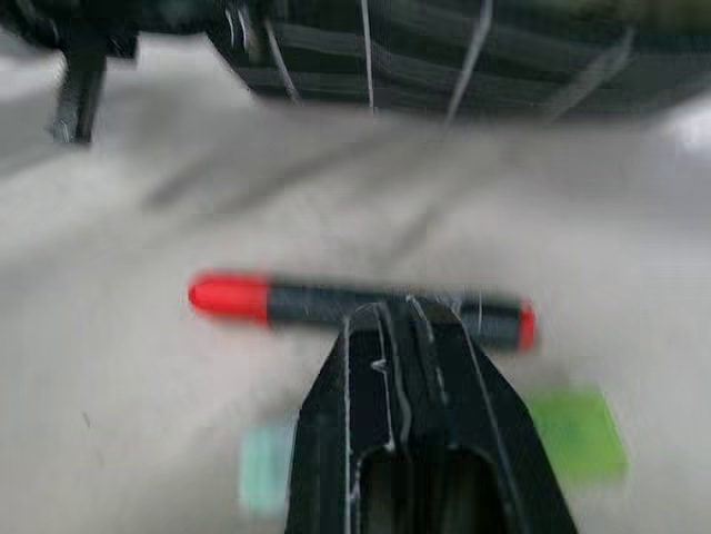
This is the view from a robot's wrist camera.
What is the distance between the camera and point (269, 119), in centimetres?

22.7 cm

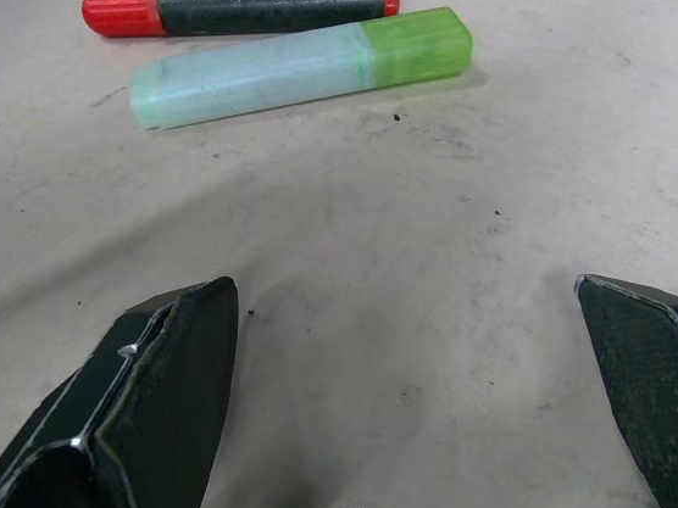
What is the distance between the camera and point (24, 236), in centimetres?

12.1 cm

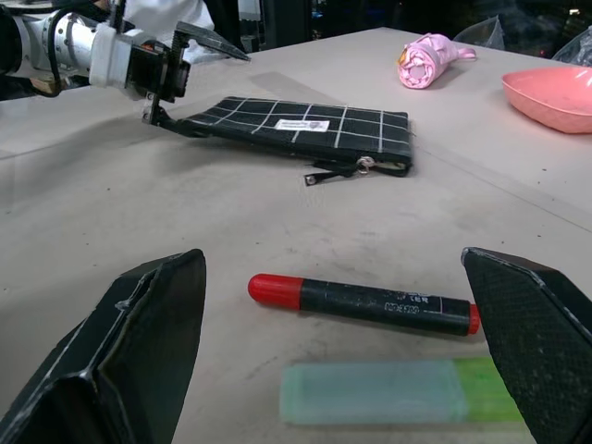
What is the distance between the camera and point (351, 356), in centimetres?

18.7 cm

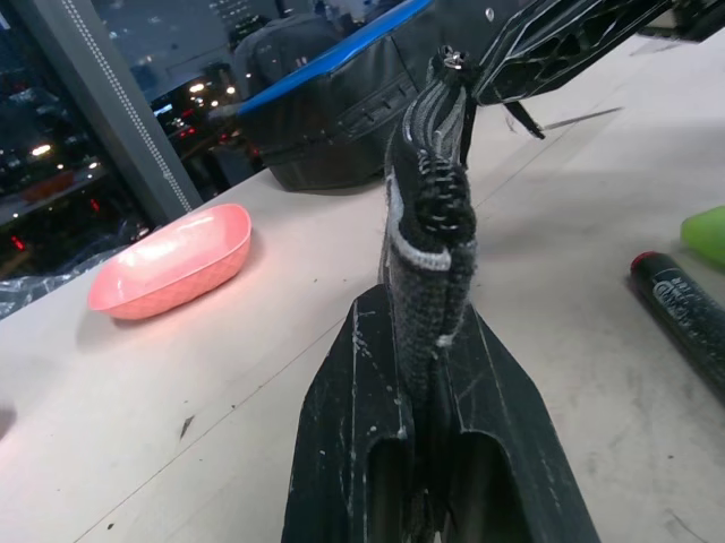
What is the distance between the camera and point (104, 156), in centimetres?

81.5 cm

